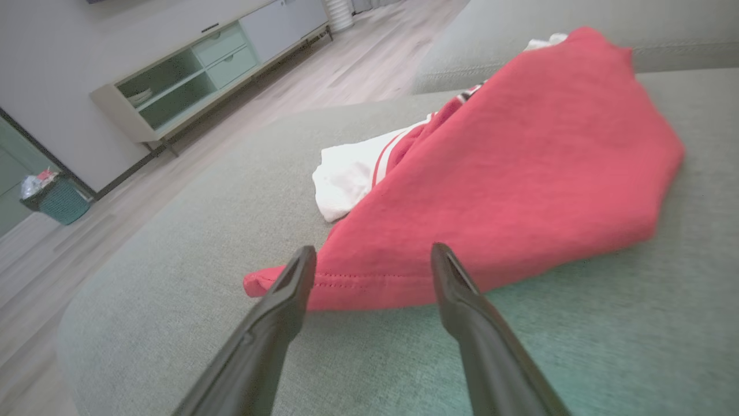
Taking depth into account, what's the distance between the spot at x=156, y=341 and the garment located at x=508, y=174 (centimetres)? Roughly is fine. 28 centimetres
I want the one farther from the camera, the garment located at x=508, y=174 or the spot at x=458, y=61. the spot at x=458, y=61
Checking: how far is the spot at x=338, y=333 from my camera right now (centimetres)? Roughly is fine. 16 centimetres
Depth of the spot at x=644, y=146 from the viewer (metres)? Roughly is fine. 0.14 metres
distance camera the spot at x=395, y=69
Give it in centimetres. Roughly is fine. 159 centimetres
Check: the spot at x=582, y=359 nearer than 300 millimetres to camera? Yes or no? yes
